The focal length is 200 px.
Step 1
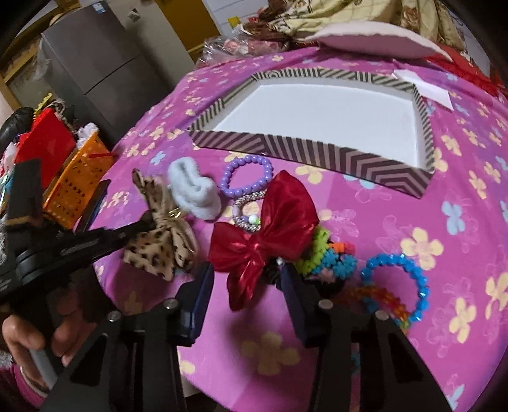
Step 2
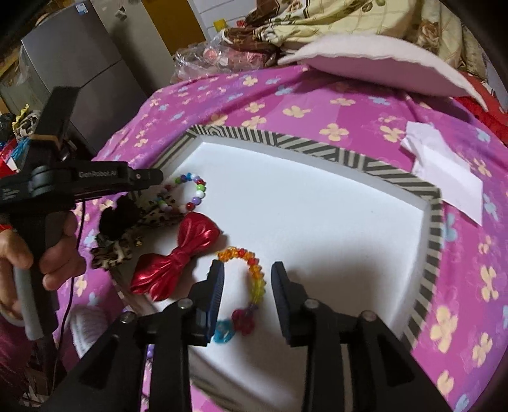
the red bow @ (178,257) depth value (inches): 6.6
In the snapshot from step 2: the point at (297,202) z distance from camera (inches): 7.2
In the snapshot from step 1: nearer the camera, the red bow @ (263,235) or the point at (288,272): point at (288,272)
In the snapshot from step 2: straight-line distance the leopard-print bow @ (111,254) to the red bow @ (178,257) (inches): 3.0
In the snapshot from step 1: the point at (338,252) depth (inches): 5.0
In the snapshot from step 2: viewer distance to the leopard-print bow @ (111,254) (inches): 6.4
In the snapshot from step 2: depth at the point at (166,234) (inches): 8.4
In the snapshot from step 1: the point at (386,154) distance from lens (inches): 6.5
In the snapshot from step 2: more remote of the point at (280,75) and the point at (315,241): point at (280,75)
